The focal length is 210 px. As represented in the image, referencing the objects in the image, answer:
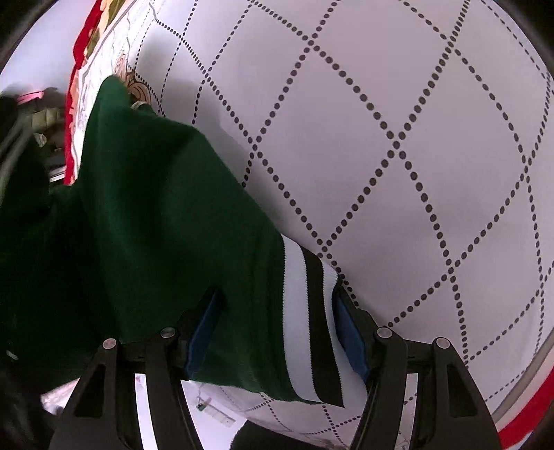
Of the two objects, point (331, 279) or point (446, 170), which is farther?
point (331, 279)

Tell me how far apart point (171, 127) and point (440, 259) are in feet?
0.586

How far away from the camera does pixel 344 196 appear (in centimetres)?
10.1

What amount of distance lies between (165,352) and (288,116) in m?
0.123

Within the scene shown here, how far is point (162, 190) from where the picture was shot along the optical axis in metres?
0.122

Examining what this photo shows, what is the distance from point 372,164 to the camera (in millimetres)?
87

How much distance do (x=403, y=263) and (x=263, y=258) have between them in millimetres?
72

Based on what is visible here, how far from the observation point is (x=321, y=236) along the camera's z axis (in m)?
0.116

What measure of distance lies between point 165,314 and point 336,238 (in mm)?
117

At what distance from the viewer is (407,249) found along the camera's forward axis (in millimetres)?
90

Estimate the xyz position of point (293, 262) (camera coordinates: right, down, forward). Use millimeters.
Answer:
(8, 15, 111)

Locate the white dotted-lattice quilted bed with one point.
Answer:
(398, 138)

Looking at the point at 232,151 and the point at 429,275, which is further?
the point at 232,151

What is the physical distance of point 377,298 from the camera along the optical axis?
107 millimetres

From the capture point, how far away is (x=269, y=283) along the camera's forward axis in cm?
10.2

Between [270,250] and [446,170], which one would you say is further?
[270,250]

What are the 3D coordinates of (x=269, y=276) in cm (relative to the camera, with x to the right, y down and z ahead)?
(-0.4, 2.1, 10.3)

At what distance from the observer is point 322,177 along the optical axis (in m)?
0.104
